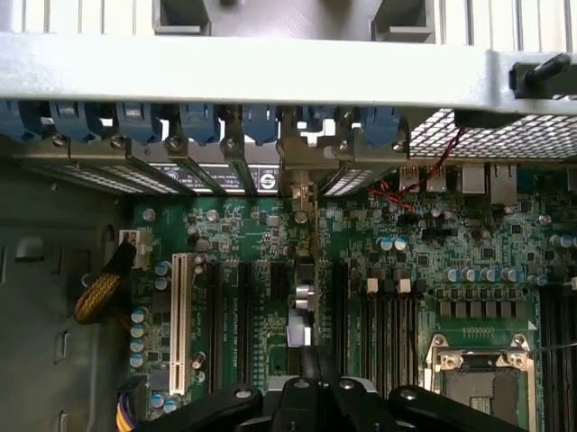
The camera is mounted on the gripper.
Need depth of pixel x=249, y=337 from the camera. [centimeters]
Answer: 23.0 centimeters from the camera.
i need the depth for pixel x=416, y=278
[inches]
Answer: Approximately 9.4 inches.
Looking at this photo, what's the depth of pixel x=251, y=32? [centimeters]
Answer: 26.3 centimeters, roughly.
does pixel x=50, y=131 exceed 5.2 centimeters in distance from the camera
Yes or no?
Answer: yes
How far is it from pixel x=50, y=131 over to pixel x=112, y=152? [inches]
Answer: Looks like 0.9 inches.
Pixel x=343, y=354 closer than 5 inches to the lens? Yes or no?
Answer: no
